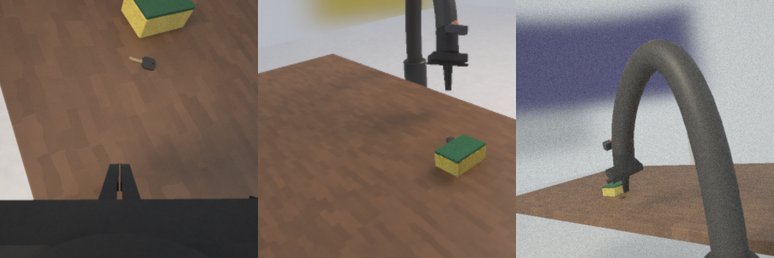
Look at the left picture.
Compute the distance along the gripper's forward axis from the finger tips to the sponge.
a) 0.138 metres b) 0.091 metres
a
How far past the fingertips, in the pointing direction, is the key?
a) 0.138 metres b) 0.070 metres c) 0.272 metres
a
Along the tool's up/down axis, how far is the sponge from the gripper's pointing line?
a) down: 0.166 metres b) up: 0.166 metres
b
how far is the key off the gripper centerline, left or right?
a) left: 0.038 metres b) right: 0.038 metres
b
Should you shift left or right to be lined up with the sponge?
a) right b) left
a
